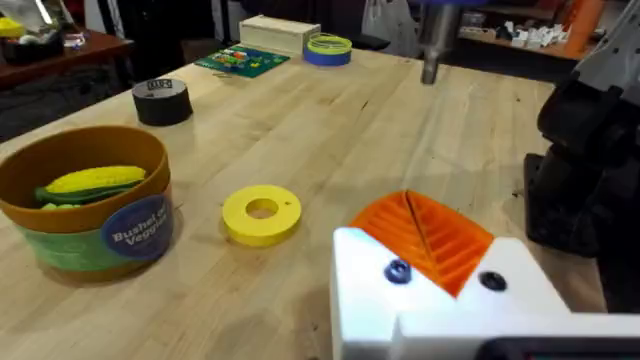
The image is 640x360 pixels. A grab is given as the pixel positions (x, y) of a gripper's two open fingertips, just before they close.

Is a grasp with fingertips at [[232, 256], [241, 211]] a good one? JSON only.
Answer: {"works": false, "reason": "finger_hits_object"}

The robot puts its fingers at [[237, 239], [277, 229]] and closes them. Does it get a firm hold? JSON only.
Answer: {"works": false, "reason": "too_narrow"}

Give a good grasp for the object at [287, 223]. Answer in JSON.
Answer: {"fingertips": [[262, 258], [263, 213]]}

